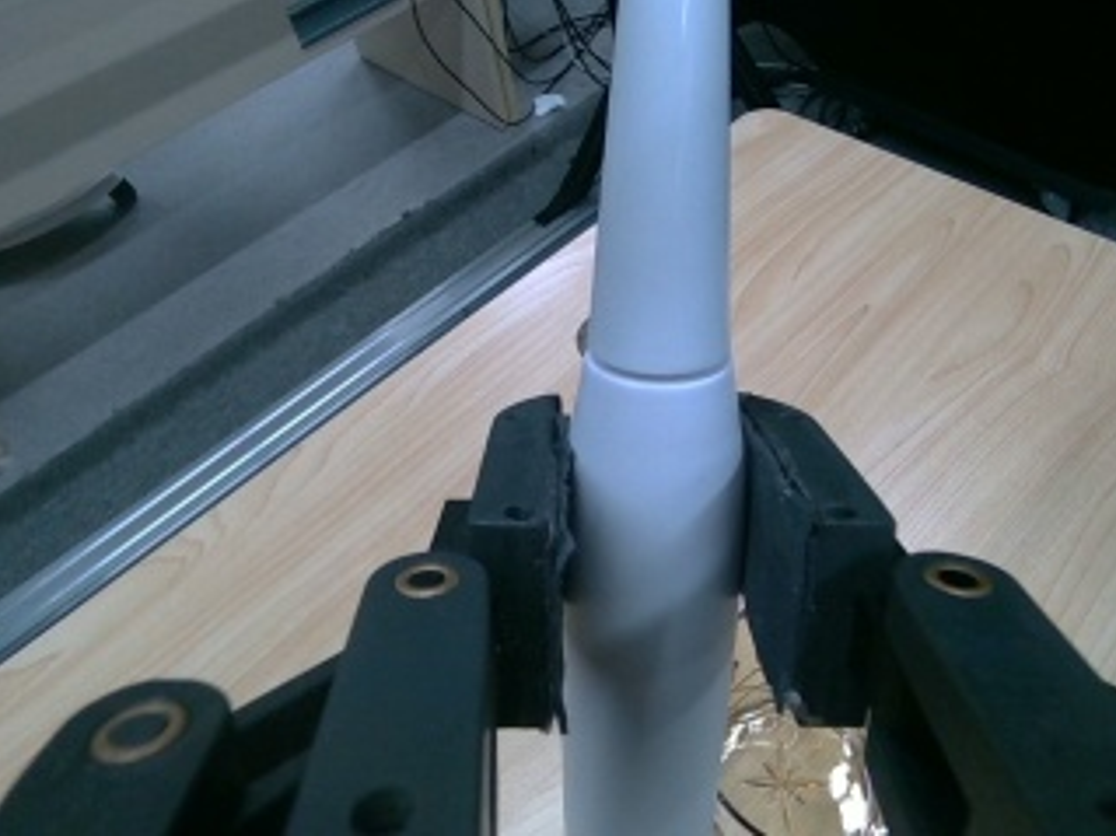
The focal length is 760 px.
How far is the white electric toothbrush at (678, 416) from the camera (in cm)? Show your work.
Actual span ≈ 1.9 cm
Edges: (575, 414), (736, 418)
Apparent span = √((736 - 575)² + (418 - 414)²) = 161 px
Distance = focal length × actual span / apparent span = 760 × 1.9 / 161 = 9.0 cm
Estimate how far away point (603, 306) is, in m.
0.09
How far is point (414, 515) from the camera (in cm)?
40.1
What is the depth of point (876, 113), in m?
1.38
